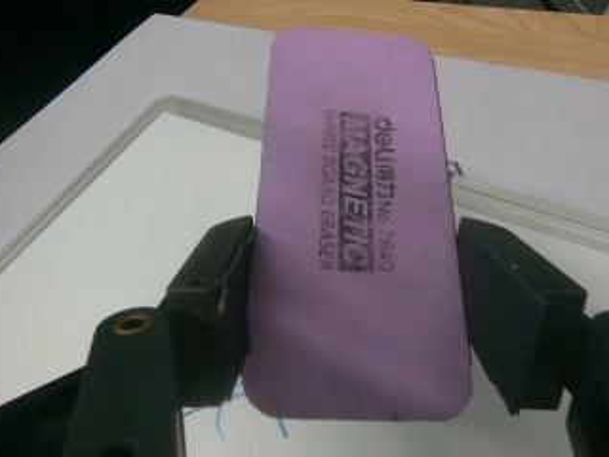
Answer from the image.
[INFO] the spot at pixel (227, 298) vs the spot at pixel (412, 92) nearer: the spot at pixel (227, 298)
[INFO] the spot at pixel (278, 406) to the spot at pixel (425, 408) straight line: 2.9 centimetres
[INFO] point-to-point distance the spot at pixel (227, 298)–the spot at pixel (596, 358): 5.9 centimetres
